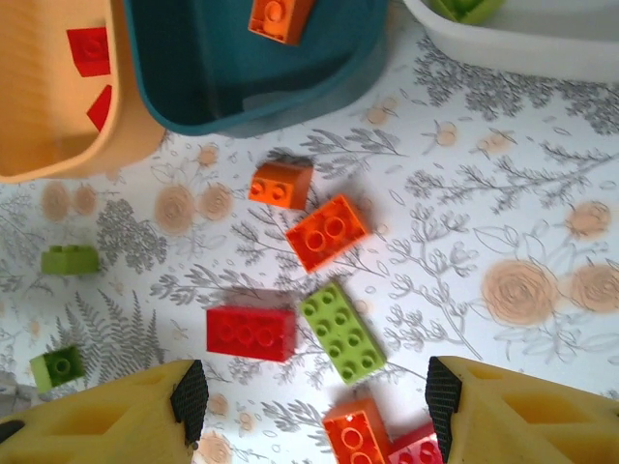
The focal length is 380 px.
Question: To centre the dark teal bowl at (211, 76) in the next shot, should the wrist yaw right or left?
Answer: left

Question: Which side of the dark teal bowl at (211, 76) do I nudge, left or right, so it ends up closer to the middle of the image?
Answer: left

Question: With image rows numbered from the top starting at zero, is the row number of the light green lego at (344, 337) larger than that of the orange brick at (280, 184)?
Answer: yes

